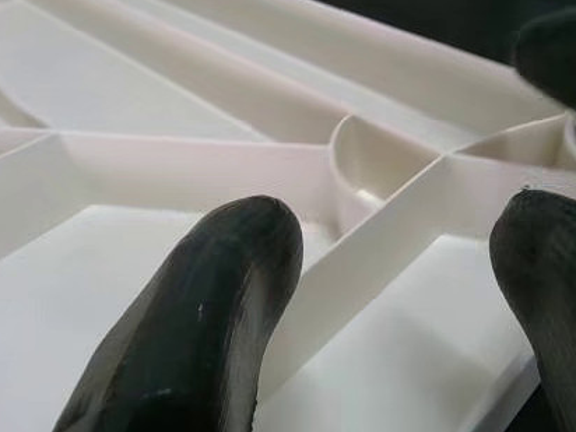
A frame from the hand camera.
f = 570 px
Point to the underside, then give the depth in centimeters. (397, 245), 15.5 centimeters
how far away is the spot at pixel (174, 280) from the camera in this shot
Measure in centimeters. Tell me briefly. From the viewpoint of this photo, the spot at pixel (174, 280) is 7.1 centimeters away.
What distance separates the spot at pixel (160, 270) from the camera, in centimeters? Tell me briefly. Looking through the camera, the spot at pixel (160, 270) is about 7.5 centimeters away.
